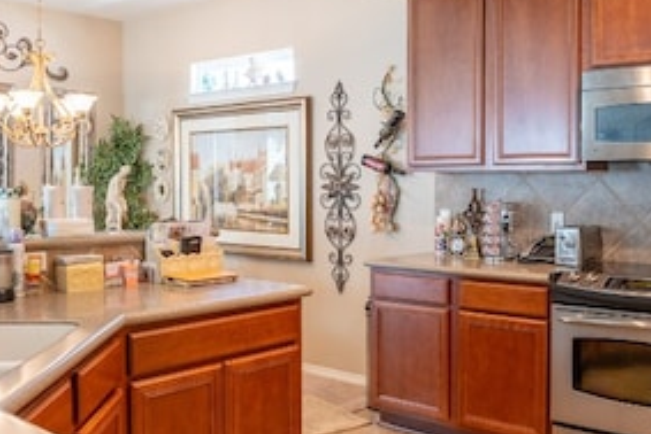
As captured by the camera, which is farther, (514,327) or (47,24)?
(47,24)

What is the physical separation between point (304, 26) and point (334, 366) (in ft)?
7.85

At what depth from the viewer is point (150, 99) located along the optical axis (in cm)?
666

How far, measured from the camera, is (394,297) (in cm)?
389

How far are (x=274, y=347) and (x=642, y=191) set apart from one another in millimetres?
2009

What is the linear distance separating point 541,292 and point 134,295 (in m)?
1.77

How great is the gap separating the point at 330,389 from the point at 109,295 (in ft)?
7.45

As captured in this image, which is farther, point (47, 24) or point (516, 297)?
point (47, 24)

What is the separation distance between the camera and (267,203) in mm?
5549

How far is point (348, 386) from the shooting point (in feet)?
16.0

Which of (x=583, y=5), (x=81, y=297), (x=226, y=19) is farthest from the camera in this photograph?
(x=226, y=19)

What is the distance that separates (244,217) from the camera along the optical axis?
574 cm

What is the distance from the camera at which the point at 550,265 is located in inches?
142

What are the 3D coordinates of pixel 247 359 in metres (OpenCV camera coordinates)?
(-0.28, 0.53, 2.79)

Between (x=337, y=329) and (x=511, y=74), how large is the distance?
2.26 metres

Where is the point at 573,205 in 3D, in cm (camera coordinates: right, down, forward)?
(133, -6, 382)

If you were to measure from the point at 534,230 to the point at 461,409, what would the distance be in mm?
1062

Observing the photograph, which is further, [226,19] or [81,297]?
[226,19]

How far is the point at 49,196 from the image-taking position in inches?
146

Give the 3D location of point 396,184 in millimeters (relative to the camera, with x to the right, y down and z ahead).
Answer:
(468, -208, 4672)

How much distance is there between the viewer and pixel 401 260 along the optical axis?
154 inches

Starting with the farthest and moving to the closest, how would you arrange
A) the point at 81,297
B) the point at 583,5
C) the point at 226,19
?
the point at 226,19 → the point at 583,5 → the point at 81,297

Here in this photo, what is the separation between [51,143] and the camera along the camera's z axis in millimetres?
4978
